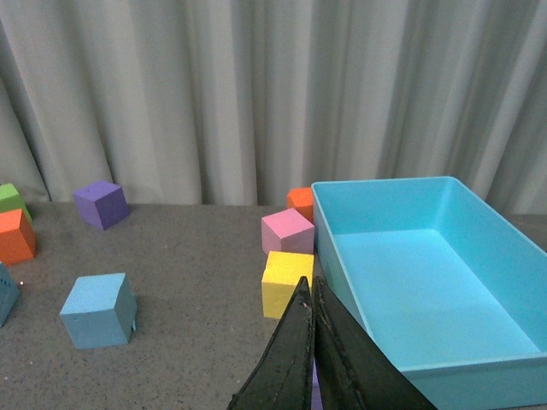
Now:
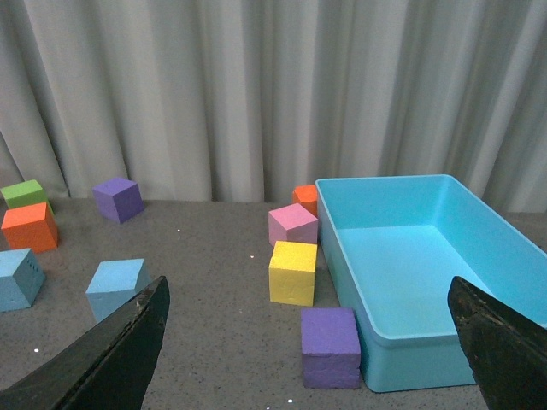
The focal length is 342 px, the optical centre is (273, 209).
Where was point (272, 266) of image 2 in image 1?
[265, 281]
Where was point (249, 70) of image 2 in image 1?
[239, 65]
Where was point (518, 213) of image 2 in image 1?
[522, 216]
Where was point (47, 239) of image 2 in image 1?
[23, 249]
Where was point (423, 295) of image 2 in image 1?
[427, 307]
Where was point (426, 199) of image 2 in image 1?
[428, 202]
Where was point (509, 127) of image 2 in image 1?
[514, 125]
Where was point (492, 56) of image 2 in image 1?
[498, 50]
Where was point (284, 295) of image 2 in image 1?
[278, 310]
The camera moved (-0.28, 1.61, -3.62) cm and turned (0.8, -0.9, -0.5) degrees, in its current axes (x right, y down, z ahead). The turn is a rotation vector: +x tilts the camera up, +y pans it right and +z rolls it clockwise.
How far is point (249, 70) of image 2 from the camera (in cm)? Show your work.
Same point in image 1: (239, 65)
Lens distortion: small
Without the rotation = (239, 65) rotated by (-0.8, 0.9, 0.5) degrees = (246, 71)
Disparity in x = 246 - 249 = -3 px, too small to triangulate
Estimated depth ≈ 58.5 cm
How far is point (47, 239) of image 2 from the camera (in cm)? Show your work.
Same point in image 1: (23, 249)
Lens distortion: small
Without the rotation = (23, 249) rotated by (-0.8, 0.9, 0.5) degrees = (30, 251)
Disparity in x = 30 - 47 = -17 px
Pixels from centre = 30 - 273 = -243 px
Depth = (focal length · move right - pixels from centre · move ahead) / disparity = (342 · (-0.28) - (-243) · (-3.62)) / (-17) = (-95.76 - 879.66) / (-17) = -975.42 / (-17) = 57.4 cm
